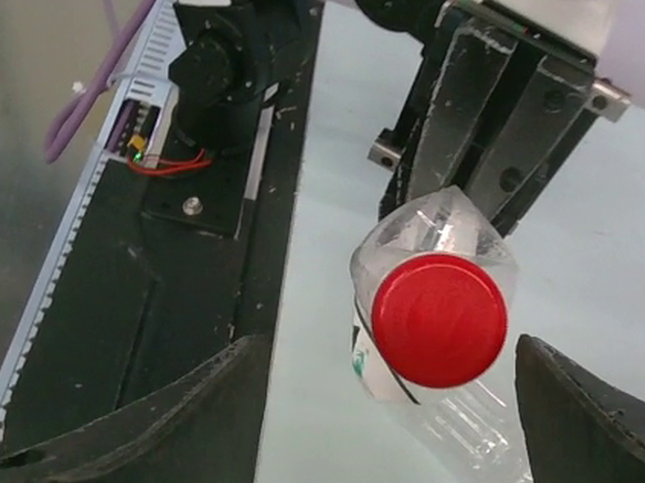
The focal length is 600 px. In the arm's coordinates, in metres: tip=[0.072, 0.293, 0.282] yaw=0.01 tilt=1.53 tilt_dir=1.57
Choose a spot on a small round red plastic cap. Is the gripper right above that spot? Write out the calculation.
Small round red plastic cap: at (439, 308)
Going straight down, the gripper lands at: (389, 348)
Offset right in the picture ≈ 0.006 m
Offset up in the picture ≈ 0.002 m
Picture right, in the arm's axes = (cos(yaw), sin(yaw)) = (cos(0.01), sin(0.01)) = (1.000, 0.010)
Picture up, in the arm's axes = (-sin(yaw), cos(yaw)) = (-0.010, 1.000)
Move = offset right * picture right + offset up * picture up = 0.006 * (1.000, 0.010) + 0.002 * (-0.010, 1.000) = (0.006, 0.002) m
Goal = tip + move = (0.072, 0.293) + (0.006, 0.002) = (0.078, 0.295) m
Length of the move = sqrt(0.006^2 + 0.002^2) = 0.006 m
Lined up (within 0.02 m)? 0.006 < 0.02, so yes
